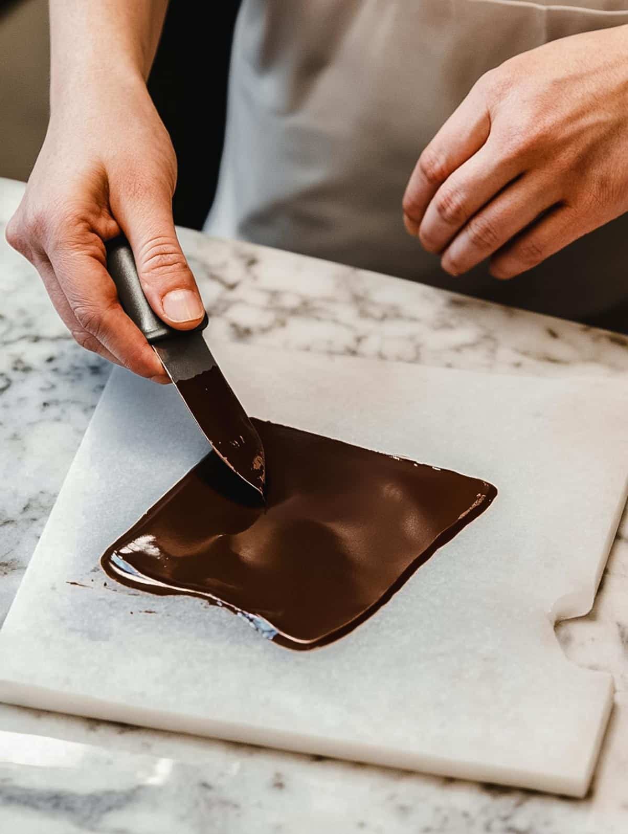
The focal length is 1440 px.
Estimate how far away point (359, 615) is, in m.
0.732
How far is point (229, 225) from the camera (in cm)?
109.2
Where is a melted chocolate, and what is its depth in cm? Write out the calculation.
Position in the image: (298, 534)
Edge pixels: (101, 560), (491, 500)
Span in the image = √((491 - 101)² + (560 - 500)²) = 395 px
Real span ≈ 21.0 cm
Depth = focal length × real span / span in the image = 1440 × 21.0 / 395 = 76.6 cm
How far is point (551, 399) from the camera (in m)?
0.848
